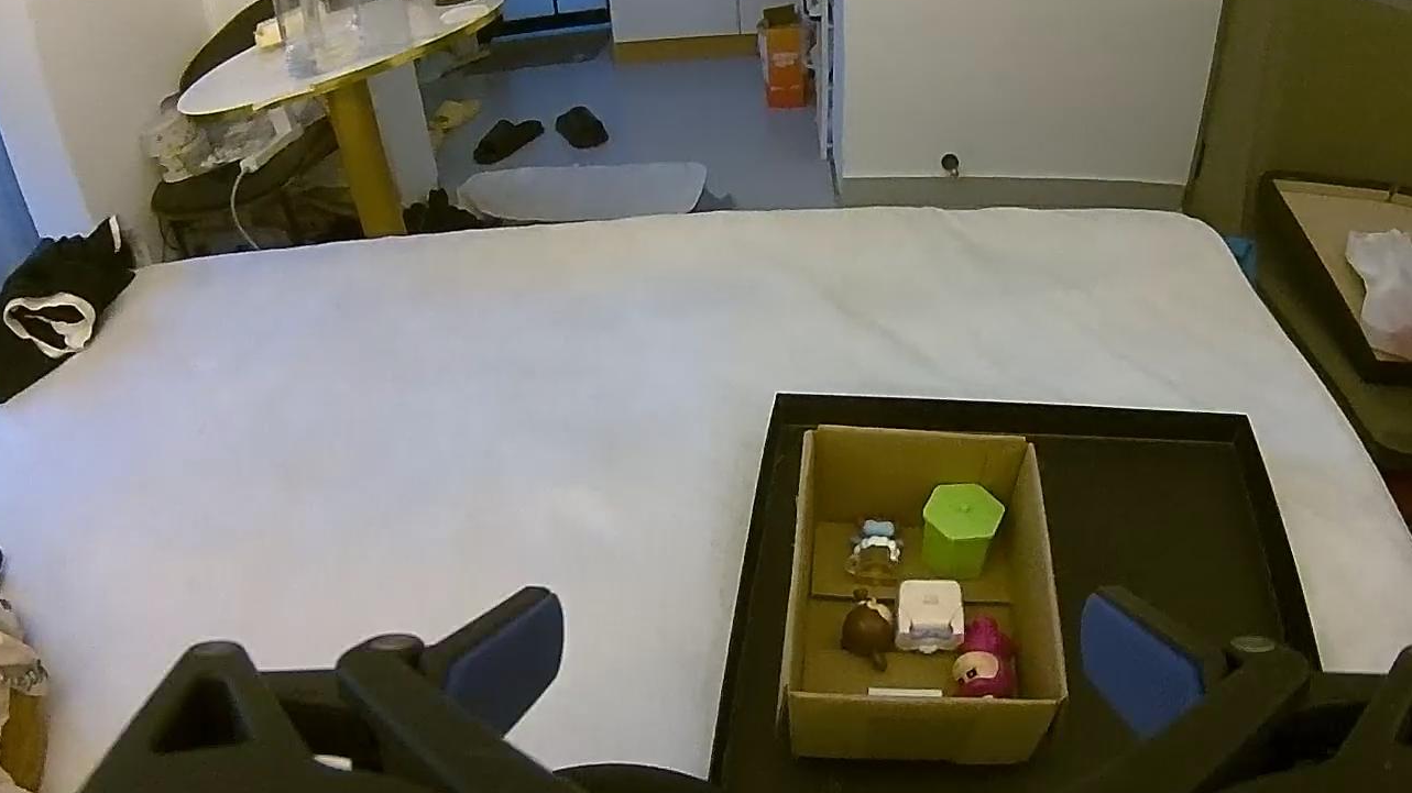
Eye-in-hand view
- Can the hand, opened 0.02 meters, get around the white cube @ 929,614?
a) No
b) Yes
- a
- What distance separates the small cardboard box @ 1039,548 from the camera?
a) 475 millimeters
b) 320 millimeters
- a
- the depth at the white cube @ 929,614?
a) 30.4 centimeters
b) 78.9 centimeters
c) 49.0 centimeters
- c
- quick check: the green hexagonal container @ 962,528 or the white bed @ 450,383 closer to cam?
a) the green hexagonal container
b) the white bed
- a
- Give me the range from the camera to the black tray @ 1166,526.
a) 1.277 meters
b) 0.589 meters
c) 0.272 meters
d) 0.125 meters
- b
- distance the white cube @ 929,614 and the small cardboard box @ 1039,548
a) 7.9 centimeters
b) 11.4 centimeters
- a
